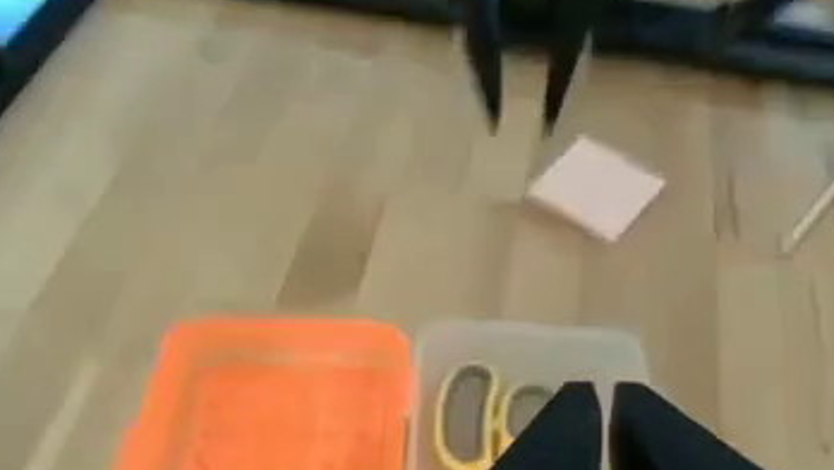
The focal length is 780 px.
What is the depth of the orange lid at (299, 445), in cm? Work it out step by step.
Actual span ≈ 13.9 cm
Edge pixels: (125, 442), (403, 447)
Span in the image = √((403 − 125)² + (447 − 442)²) = 278 px
Distance from the camera = focal length × actual span / span in the image = 780 × 13.9 / 278 = 39.0 cm
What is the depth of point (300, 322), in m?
0.44
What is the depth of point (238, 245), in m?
0.51
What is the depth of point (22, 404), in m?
0.42
